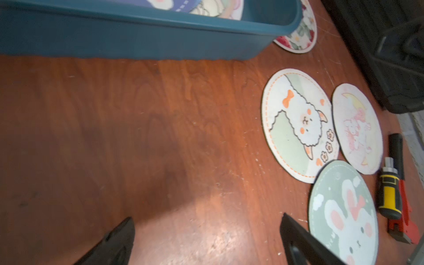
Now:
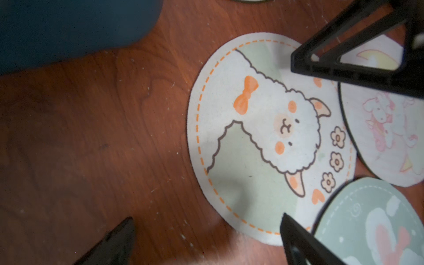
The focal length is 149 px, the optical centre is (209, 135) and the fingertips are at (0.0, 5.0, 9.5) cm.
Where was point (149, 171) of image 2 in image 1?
[244, 122]
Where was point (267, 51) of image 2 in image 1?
[298, 79]
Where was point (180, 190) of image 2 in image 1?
[256, 136]
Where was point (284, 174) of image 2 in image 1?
[303, 145]
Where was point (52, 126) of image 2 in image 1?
[207, 88]
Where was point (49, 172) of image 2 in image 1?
[205, 109]
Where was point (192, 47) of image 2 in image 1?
[264, 68]
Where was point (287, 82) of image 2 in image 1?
[307, 98]
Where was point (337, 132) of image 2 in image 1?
[330, 132]
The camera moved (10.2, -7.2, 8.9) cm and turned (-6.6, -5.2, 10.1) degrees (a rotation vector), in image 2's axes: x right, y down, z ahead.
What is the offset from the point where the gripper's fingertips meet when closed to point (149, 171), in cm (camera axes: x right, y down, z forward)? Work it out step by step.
Match in image 1: (244, 122)
Lens distortion: small
With the camera's turn undone = (244, 122) rotated by (6.6, 5.2, -10.1) degrees = (255, 96)
Disparity in x = 255 - 149 = 106 px
Pixels from centre = 255 - 209 = 46 px
Depth = (focal length * move right - pixels from centre * move ahead) / disparity = (149 * 10.2 - 46 * 8.9) / 106 = (1519.8 - 409.4) / 106 = 1110.4 / 106 = 10.5 cm
Right of the camera: about -4.2 cm
Down from the camera: about 2.3 cm
From the fingertips = (right, down, depth) - fingertips = (-4.2, 2.3, 10.5) - (0.0, 5.0, 9.5) = (-4.2, -2.7, 1.0) cm
Is that point where the fingertips would close? no
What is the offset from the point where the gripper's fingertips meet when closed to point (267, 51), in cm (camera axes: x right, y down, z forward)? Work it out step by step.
Match in image 1: (298, 79)
Lens distortion: small
With the camera's turn undone = (298, 79) rotated by (6.6, 5.2, -10.1) degrees = (309, 36)
Disparity in x = 309 - 267 = 42 px
Pixels from centre = 309 - 209 = 100 px
Depth = (focal length * move right - pixels from centre * move ahead) / disparity = (149 * 10.2 - 100 * 8.9) / 42 = (1519.8 - 890) / 42 = 629.8 / 42 = 15.0 cm
Right of the camera: about 5.9 cm
Down from the camera: about -7.9 cm
From the fingertips = (right, down, depth) - fingertips = (5.9, -7.9, 15.0) - (0.0, 5.0, 9.5) = (5.9, -12.9, 5.5) cm
Is that point where the fingertips would close? no
